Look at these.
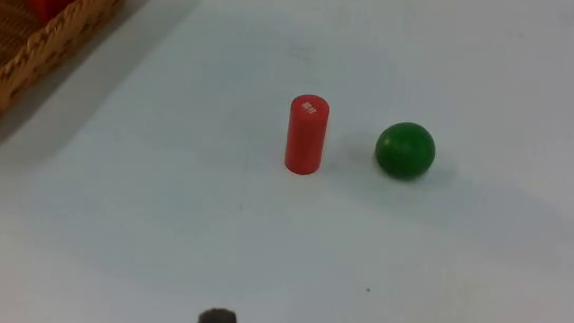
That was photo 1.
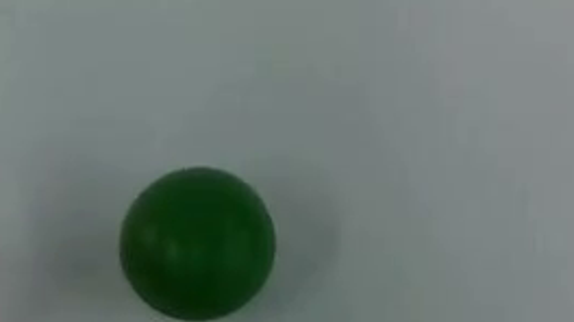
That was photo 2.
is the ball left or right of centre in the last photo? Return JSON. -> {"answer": "left"}
